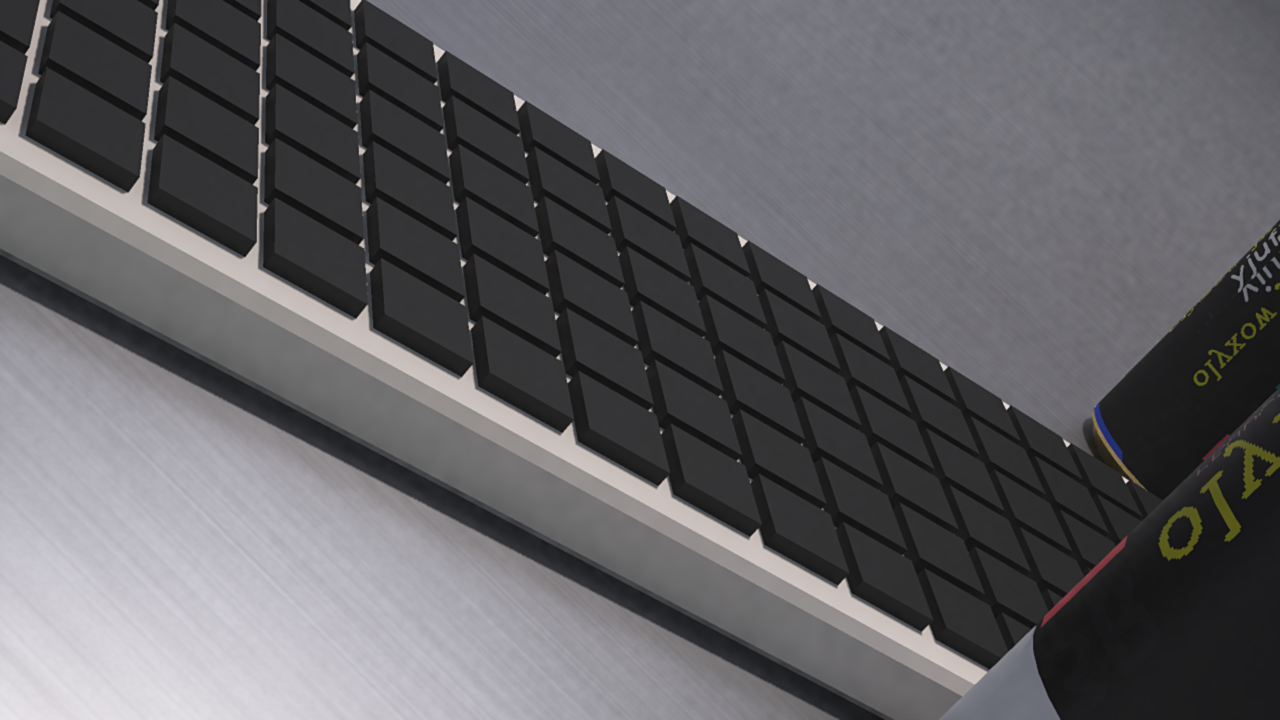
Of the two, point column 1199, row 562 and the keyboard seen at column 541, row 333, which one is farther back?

The keyboard seen at column 541, row 333

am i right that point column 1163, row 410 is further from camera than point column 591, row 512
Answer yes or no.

Yes

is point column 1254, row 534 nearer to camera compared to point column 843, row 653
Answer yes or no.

Yes

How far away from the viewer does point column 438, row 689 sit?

Approximately 297 millimeters

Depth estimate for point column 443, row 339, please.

Approximately 335 millimeters

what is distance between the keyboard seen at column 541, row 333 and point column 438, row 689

Approximately 80 millimeters

